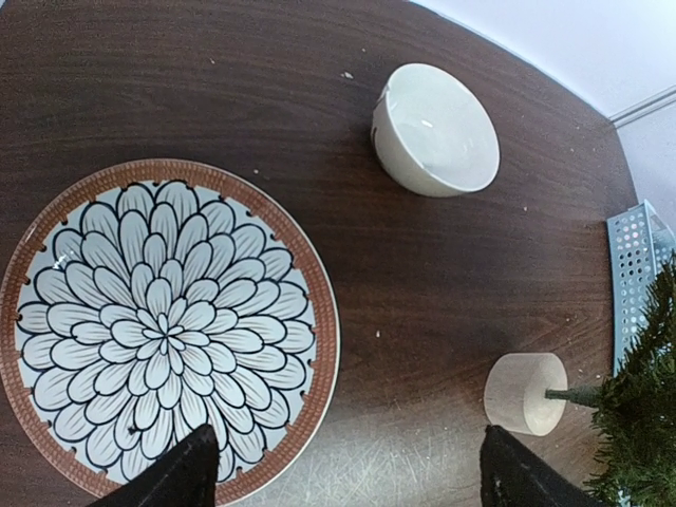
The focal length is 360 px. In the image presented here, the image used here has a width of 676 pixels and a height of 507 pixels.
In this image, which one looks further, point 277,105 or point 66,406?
point 277,105

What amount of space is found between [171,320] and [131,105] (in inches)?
6.47

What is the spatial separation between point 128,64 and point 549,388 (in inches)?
18.07

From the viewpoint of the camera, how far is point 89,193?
167mm

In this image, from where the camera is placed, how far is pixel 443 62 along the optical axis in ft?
1.237

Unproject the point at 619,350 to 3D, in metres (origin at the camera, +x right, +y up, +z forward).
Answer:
(0.416, -0.131, 0.424)

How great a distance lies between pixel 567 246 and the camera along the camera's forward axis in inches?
16.40

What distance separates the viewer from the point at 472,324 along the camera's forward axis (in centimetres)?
31.3

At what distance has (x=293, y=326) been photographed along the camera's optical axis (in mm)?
222

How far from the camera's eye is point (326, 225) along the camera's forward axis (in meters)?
0.267

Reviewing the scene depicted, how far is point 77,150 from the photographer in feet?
0.633

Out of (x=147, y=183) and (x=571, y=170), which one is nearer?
(x=147, y=183)

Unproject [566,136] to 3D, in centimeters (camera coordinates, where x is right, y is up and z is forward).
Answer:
(36.6, 21.3, 49.1)

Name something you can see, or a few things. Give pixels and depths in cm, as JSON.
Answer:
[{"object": "plate", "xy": [160, 327], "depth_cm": 19.3}, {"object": "white bowl", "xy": [434, 129], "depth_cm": 30.6}]

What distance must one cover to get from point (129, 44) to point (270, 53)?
0.416 feet

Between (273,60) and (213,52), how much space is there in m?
0.053

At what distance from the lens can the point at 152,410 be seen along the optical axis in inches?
7.13

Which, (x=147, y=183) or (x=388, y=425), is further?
(x=388, y=425)
